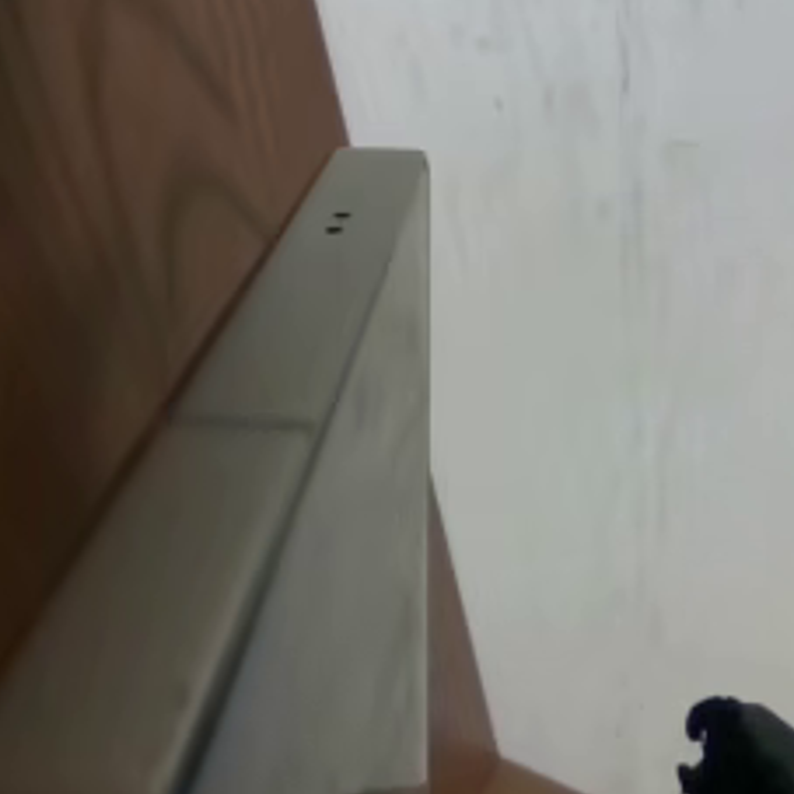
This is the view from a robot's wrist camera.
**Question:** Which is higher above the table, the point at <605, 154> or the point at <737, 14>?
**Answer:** The point at <737, 14>

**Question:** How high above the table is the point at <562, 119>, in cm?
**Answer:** 11.1 cm

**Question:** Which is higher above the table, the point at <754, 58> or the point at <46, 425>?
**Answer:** The point at <754, 58>

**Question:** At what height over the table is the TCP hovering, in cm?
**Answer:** 25.4 cm

